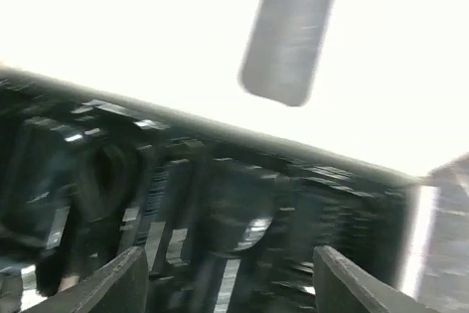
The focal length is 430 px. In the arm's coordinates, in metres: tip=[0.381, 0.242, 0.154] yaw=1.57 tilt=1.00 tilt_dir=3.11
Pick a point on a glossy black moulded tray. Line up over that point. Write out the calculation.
Glossy black moulded tray: pixel (62, 179)
Spot straight below the gripper: (226, 256)
Offset right in the image ~ -0.100 m
Offset up in the image ~ 0.047 m
Image right, in the arm's axes = (cos(yaw), sin(yaw)) = (cos(1.57), sin(1.57)) = (0.001, 1.000)
Image up, in the arm's axes = (-sin(yaw), cos(yaw)) = (-1.000, 0.001)
Move = offset right * image right + offset up * image up = -0.100 * (0.001, 1.000) + 0.047 * (-1.000, 0.001) = (-0.047, -0.100) m
New position = tip + move = (0.381, 0.242) + (-0.047, -0.100) = (0.334, 0.142) m
Distance to move = sqrt((-0.047)**2 + (-0.100)**2) = 0.110 m
Lined up before the move (within 0.02 m)? 0.110 >= 0.02, so no
